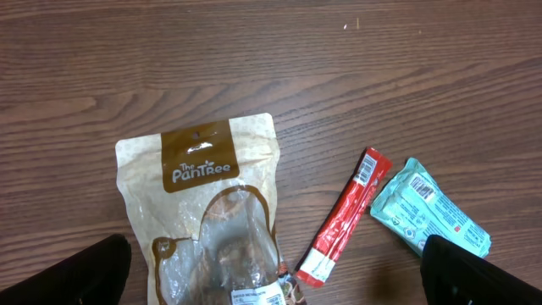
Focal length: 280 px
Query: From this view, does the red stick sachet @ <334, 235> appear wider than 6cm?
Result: nope
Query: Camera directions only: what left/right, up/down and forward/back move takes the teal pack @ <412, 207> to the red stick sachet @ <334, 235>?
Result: 8.5cm to the left / 2.8cm down / 0.5cm back
